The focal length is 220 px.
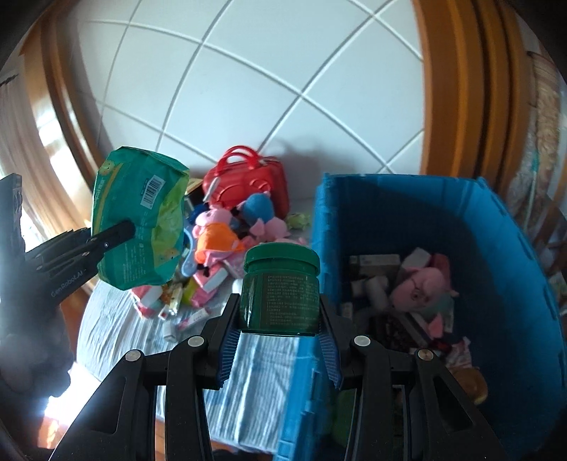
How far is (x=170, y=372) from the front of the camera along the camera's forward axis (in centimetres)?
5.4

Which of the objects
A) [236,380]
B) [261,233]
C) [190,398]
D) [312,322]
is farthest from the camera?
[261,233]

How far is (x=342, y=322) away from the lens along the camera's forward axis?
88mm

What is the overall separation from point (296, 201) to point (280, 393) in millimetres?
724

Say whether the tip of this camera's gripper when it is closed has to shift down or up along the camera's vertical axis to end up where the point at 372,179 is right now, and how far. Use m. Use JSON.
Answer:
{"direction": "up", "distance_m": 0.167}

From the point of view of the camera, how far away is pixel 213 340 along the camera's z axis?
7.4 cm

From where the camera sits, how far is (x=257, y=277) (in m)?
0.100

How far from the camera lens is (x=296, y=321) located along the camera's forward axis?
0.292 ft

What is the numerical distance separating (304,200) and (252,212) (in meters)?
0.307

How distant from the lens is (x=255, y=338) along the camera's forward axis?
48.5 centimetres

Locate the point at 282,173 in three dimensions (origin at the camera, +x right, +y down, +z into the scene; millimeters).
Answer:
(8, -242, 766)

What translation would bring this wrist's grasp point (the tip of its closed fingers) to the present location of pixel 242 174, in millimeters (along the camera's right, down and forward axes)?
(-128, -260, 583)

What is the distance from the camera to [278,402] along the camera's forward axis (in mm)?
364

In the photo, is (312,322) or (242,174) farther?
(242,174)

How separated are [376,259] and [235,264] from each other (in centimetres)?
38.7

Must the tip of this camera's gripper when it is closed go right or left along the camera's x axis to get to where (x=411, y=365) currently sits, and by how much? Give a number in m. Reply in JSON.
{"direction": "right", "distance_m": 0.047}

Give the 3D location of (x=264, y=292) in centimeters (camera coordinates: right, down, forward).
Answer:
(-0.7, 2.3, 9.5)

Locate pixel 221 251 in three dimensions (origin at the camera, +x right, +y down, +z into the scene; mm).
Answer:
(-164, 31, 591)

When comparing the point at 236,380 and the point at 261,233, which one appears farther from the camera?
the point at 261,233

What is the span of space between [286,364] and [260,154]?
0.702 metres

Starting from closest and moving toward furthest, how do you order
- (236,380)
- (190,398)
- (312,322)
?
(190,398)
(312,322)
(236,380)

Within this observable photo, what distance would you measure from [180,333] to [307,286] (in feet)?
1.853

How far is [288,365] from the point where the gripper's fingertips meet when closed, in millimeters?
385

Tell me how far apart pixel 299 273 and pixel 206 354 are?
5.5 centimetres

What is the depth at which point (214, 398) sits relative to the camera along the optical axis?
37.8cm

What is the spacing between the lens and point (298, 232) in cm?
75.4

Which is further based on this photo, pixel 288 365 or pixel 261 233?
pixel 261 233
